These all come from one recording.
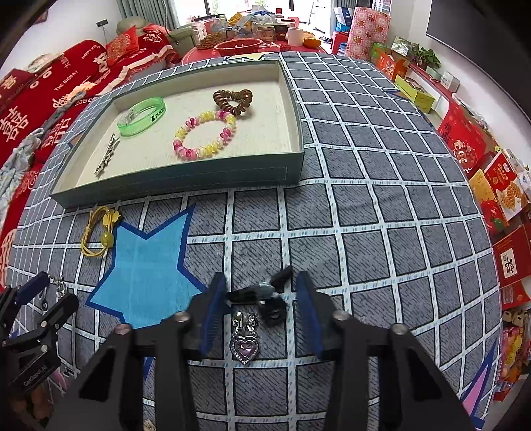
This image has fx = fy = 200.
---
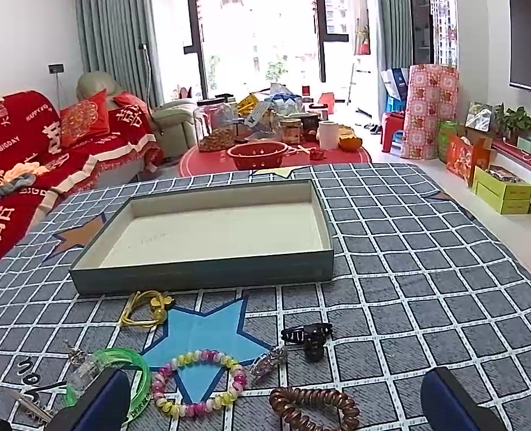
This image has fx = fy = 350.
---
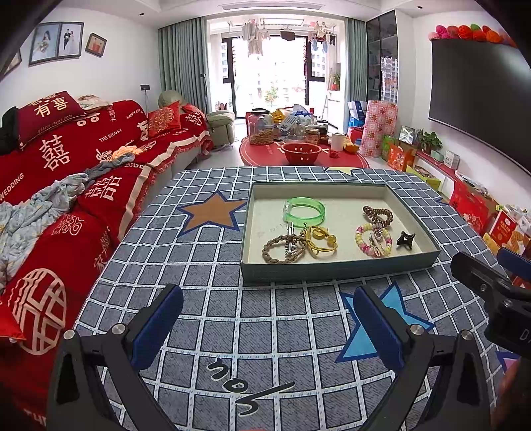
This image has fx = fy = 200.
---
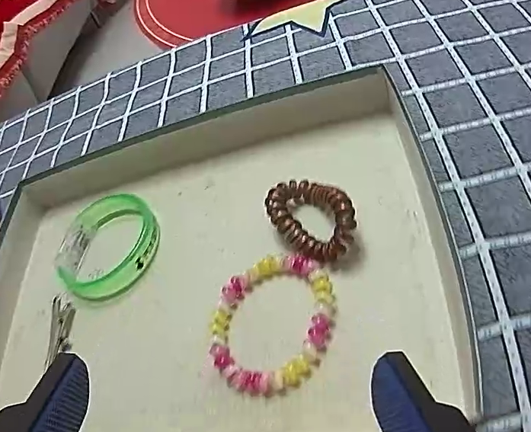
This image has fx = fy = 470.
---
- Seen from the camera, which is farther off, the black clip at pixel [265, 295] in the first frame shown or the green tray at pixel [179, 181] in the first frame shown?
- the green tray
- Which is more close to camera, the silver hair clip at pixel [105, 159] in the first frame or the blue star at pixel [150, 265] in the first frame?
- the blue star
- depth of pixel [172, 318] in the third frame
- about 86 mm
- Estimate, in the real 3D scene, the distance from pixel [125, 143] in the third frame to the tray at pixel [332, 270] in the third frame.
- about 1936 mm
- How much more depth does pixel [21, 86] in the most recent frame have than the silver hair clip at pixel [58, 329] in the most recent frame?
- about 1046 mm
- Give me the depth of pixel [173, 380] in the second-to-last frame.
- about 142 mm
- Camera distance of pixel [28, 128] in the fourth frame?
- about 477 mm
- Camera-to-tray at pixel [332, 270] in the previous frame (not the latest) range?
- about 228 mm
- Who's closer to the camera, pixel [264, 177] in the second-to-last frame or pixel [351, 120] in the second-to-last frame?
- pixel [264, 177] in the second-to-last frame
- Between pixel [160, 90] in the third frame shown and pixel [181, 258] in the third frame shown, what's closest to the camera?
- pixel [181, 258] in the third frame shown
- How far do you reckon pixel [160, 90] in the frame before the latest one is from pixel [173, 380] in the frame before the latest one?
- about 3624 mm
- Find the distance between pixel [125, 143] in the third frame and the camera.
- about 1380 mm
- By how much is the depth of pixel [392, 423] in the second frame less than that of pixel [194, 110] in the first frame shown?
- 32 mm
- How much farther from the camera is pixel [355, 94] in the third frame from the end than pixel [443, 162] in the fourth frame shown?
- 4188 mm
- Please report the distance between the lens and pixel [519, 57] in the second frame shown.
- about 1639 mm
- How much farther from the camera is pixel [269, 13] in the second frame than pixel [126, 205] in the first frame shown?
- 4000 mm
